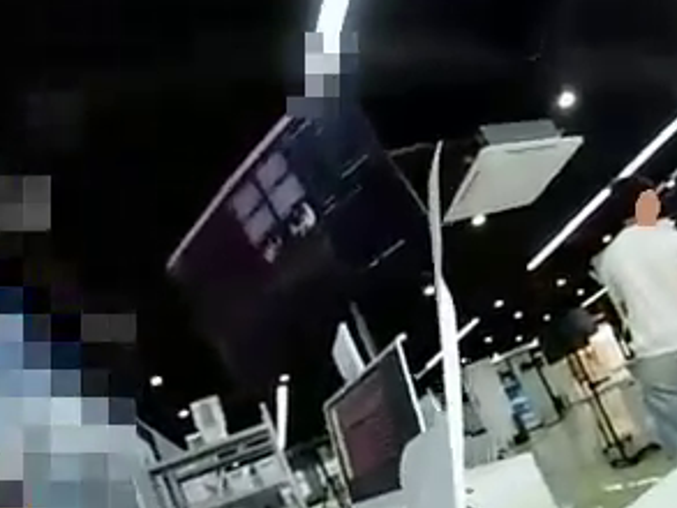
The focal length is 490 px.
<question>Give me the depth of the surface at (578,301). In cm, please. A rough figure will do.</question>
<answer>roughly 461 cm</answer>
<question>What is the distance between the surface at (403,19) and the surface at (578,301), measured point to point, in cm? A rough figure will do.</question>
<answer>roughly 354 cm</answer>
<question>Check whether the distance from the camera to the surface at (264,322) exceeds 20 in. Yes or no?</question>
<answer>yes</answer>
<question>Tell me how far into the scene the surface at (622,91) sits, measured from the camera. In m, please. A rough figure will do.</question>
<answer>roughly 3.28 m</answer>
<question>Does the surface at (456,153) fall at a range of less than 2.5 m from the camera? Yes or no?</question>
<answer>no</answer>
